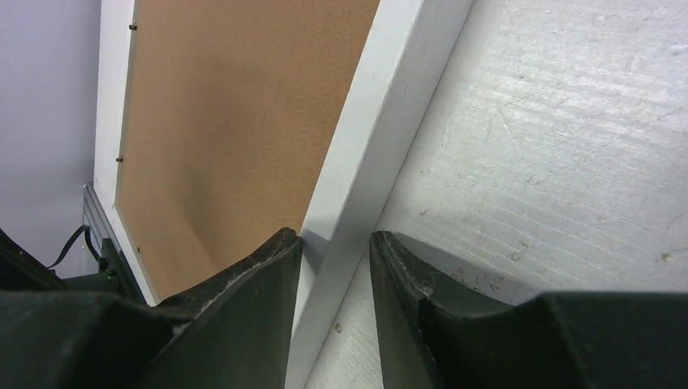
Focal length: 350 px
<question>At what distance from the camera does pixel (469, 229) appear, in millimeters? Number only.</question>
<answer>123</answer>
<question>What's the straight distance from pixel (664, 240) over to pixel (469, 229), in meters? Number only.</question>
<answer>0.05</answer>
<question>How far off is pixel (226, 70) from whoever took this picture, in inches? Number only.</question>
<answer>9</answer>
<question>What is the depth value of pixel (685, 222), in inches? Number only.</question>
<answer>3</answer>
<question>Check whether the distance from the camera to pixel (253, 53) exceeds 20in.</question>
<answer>No</answer>
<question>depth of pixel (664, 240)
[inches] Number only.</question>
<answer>3</answer>
